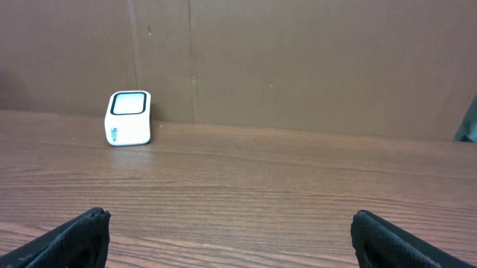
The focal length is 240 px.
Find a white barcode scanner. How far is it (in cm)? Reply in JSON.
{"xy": [128, 112], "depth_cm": 51.8}
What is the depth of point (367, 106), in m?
0.58
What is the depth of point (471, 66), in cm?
51.8
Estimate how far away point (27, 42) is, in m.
0.61
